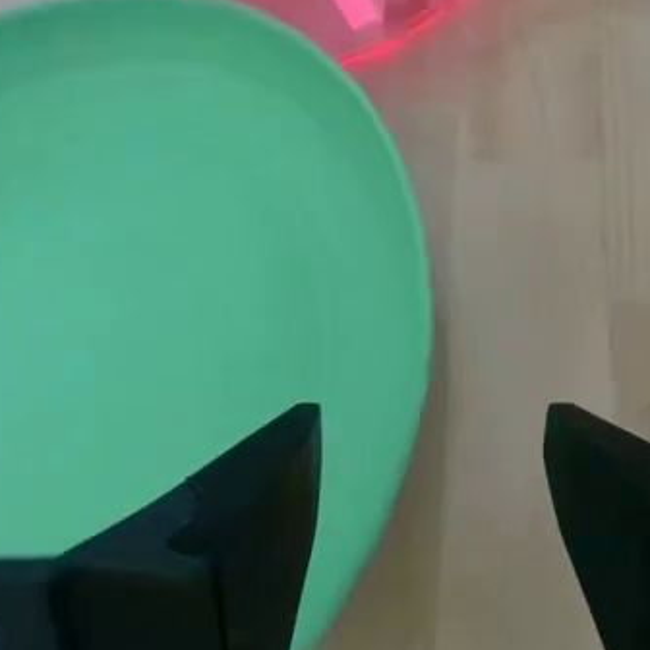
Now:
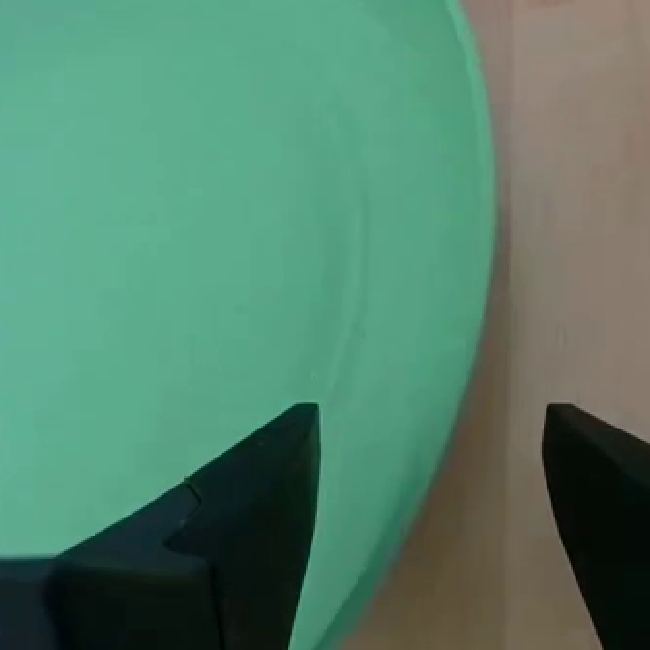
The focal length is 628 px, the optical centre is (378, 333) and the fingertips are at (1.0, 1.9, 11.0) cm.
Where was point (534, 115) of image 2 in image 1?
[470, 246]
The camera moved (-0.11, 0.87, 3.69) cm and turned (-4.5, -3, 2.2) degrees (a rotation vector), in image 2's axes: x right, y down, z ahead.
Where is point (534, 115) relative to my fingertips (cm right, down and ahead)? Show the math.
In image 1: (470, 246)
Lens distortion: small
Without the rotation = (470, 246) rotated by (4.5, 3, -2.2) degrees = (501, 190)
Shift in y = 190 - 115 = 75 px
Pixels from centre = 190 - 333 = -143 px
Depth = (focal length * move down - pixels from centre * move ahead) / shift = (628 * 0.87 - (-143) * 3.69) / 75 = (546.36 - (-527.67)) / 75 = 1074.03 / 75 = 14.3 cm
Right of the camera = (x - centre x) * depth / focal length = (534 - 378) * 14.3 / 628 = 3.6 cm
Down from the camera = (y - centre y) * depth / focal length = (115 - 333) * 14.3 / 628 = -5.0 cm
Offset = (right, down, depth) - fingertips = (3.6, -5.0, 14.3) - (1.0, 1.9, 11.0) = (2.6, -6.9, 3.3) cm
Between the fingers? no
